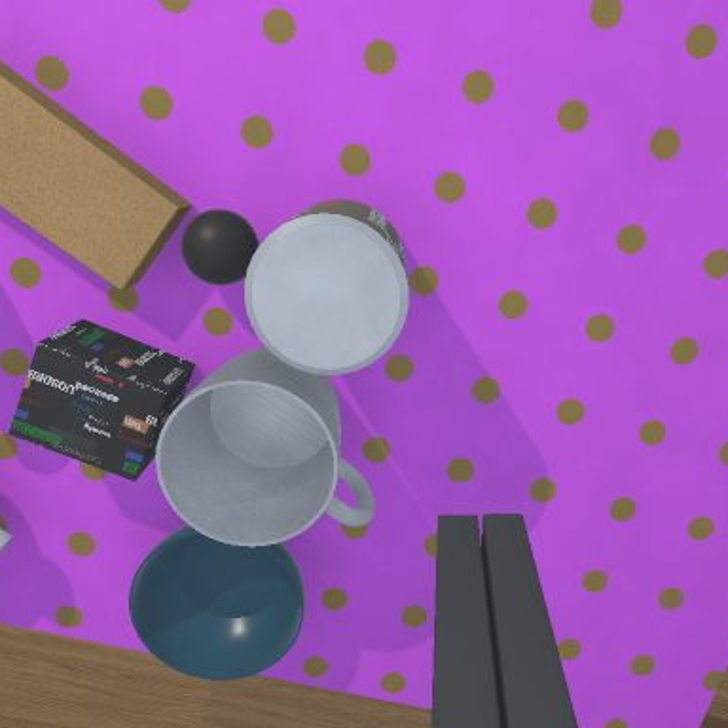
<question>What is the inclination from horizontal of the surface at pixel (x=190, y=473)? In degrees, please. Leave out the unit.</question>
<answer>87</answer>
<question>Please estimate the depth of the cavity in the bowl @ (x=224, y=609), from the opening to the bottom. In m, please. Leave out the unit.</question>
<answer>0.038</answer>
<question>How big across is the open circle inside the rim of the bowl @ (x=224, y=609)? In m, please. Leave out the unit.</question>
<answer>0.102</answer>
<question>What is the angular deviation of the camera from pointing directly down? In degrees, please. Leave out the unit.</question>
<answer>16</answer>
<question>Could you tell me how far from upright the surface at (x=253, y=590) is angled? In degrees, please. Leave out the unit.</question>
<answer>90</answer>
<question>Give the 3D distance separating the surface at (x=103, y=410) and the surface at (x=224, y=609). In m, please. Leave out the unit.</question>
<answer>0.175</answer>
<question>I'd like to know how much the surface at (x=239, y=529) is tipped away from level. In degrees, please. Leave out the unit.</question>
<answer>89</answer>
